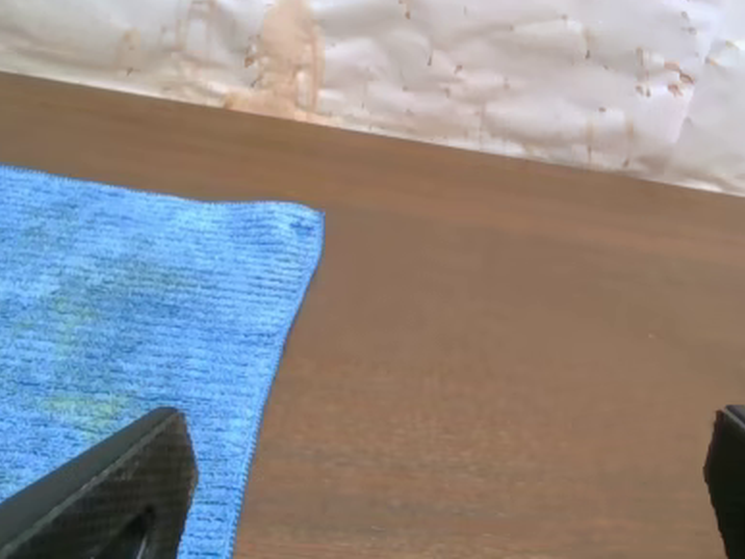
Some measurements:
lateral correction for the cloth at <56, 301> - Left
the cloth at <56, 301> offset from fingertips along pointing direction - 189 millimetres
